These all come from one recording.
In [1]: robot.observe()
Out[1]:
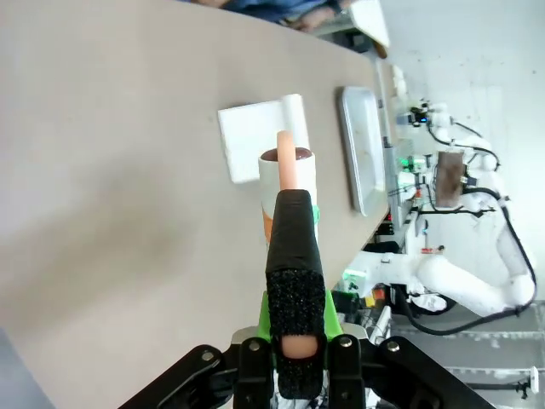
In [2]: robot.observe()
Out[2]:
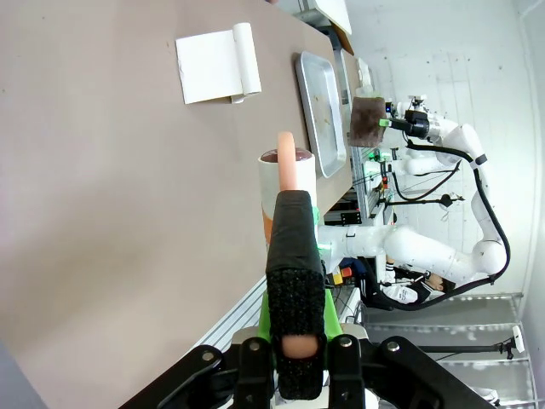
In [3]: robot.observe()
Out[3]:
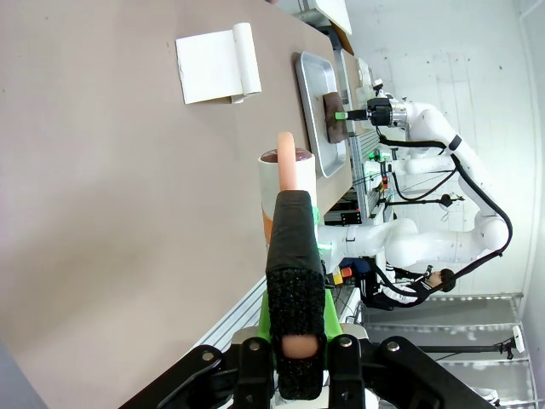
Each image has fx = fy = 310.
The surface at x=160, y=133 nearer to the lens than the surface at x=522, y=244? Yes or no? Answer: yes
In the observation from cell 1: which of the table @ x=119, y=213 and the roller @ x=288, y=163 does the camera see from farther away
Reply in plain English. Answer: I'd go with the table.
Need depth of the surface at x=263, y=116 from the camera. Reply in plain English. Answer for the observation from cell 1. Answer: Close to 403 mm.
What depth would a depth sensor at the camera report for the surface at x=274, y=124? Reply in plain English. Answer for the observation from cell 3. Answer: Depth: 651 mm.
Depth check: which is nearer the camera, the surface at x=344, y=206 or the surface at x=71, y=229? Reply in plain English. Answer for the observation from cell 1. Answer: The surface at x=71, y=229 is closest.
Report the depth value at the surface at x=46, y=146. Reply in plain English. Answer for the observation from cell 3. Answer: Its depth is about 243 mm.
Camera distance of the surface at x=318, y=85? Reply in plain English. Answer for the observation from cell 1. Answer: That's 650 mm.
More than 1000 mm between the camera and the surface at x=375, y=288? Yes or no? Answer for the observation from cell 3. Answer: yes
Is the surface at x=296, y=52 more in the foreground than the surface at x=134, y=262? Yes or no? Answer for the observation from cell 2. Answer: no
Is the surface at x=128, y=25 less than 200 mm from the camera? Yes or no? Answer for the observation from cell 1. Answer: no
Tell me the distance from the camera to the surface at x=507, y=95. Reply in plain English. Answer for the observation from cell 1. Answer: I'd say 2528 mm.
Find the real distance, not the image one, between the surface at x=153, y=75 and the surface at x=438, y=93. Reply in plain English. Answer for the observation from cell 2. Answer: Around 3521 mm, point to point.
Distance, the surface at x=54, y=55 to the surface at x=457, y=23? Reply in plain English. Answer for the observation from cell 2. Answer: I get 3831 mm.
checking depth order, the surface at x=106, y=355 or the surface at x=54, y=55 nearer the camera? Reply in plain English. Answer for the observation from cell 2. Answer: The surface at x=54, y=55 is nearer.
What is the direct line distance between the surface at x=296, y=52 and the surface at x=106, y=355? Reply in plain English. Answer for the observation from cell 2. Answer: approx 814 mm
